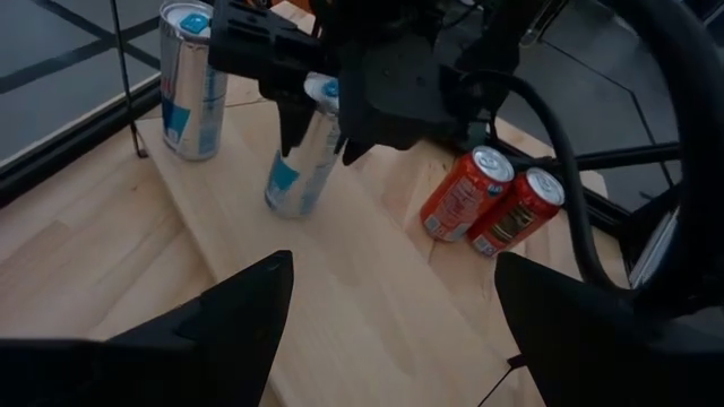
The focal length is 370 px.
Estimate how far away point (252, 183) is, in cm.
37.9
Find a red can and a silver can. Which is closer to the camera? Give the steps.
Red can: pixel (476, 184), depth ≈ 40.3 cm
Silver can: pixel (192, 83), depth ≈ 29.6 cm
Comparison: 29.6 < 40.3
Closer to the camera: silver can
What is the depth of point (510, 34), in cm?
46.3
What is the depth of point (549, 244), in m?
0.57
